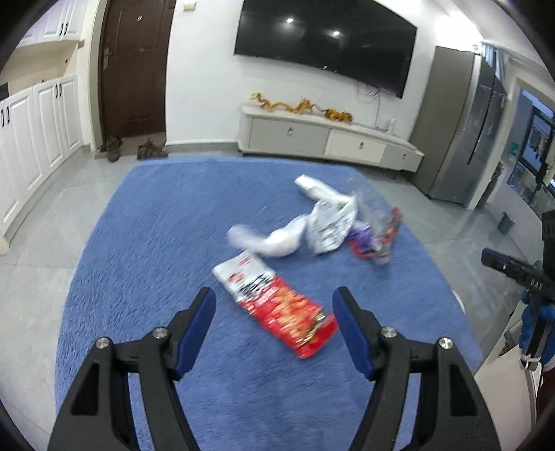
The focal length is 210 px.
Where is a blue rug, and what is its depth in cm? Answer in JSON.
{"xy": [145, 243], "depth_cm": 26.0}
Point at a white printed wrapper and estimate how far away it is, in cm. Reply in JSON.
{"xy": [330, 226], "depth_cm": 31.4}
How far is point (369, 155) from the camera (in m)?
1.633
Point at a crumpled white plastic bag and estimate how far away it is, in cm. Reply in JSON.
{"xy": [277, 239], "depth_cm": 26.4}
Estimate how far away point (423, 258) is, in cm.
33.2
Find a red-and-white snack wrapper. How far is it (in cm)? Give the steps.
Pixel: (273, 301)
Edges: (256, 321), (288, 283)
Apparent span = sqrt((288 - 256)**2 + (321 - 283)**2) = 50 px
Real span ~ 5.4 cm
Depth = focal length * real span / apparent span = 210 * 5.4 / 50 = 22.7 cm
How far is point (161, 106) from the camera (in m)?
1.698
